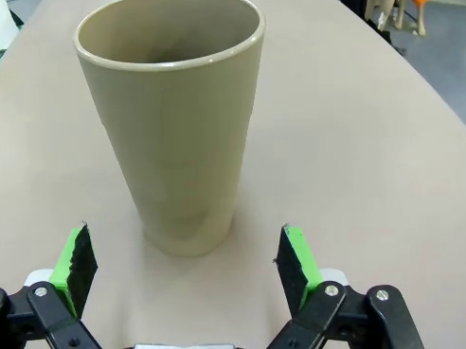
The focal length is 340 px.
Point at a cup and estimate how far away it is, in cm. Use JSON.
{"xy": [167, 88], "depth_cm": 12.3}
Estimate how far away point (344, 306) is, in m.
0.088
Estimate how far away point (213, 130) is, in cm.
14.5
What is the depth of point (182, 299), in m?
0.208
